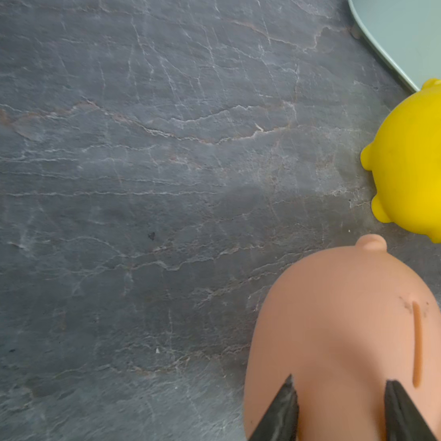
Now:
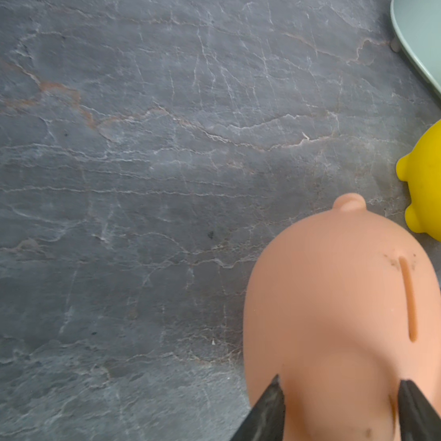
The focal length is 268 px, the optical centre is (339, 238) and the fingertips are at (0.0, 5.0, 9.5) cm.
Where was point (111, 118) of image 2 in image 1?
[29, 114]
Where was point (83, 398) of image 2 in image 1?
[0, 423]
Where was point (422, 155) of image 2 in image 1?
[383, 141]
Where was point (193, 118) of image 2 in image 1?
[128, 112]
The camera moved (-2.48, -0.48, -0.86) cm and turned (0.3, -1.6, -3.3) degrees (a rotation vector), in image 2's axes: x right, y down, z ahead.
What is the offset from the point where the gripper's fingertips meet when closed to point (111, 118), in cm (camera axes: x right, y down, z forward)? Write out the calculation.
Same point in image 1: (29, 114)
Lens distortion: small
With the camera's turn undone = (29, 114) rotated by (-0.3, 1.6, 3.3) degrees = (54, 103)
Disparity in x = 54 - 111 = -57 px
Pixels from centre = 54 - 339 = -285 px
Depth = (focal length * move right - pixels from centre * move ahead) / disparity = (268 * (-2.48) - (-285) * (-0.86)) / (-57) = (-664.64 - 245.1) / (-57) = -909.74 / (-57) = 16.0 cm
Right of the camera ≈ -13.6 cm
Down from the camera ≈ -6.8 cm
Offset = (right, down, depth) - fingertips = (-13.6, -6.8, 16.0) - (0.0, 5.0, 9.5) = (-13.6, -11.8, 6.5) cm
If I closed now, would that point be between the fingertips? no
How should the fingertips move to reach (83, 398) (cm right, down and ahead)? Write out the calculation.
Same point in image 1: (0, 423)
Lens distortion: small
With the camera's turn undone = (0, 423) rotated by (-0.3, 1.6, 3.3) degrees = (8, 400)
Disparity in x = 8 - 83 = -75 px
Pixels from centre = 8 - 339 = -331 px
Depth = (focal length * move right - pixels from centre * move ahead) / disparity = (268 * (-2.48) - (-331) * (-0.86)) / (-75) = (-664.64 - 284.66) / (-75) = -949.3 / (-75) = 12.7 cm
Right of the camera ≈ -12.2 cm
Down from the camera ≈ 7.1 cm
Offset = (right, down, depth) - fingertips = (-12.2, 7.1, 12.7) - (0.0, 5.0, 9.5) = (-12.2, 2.1, 3.2) cm
If I closed now, would that point be between the fingertips? no
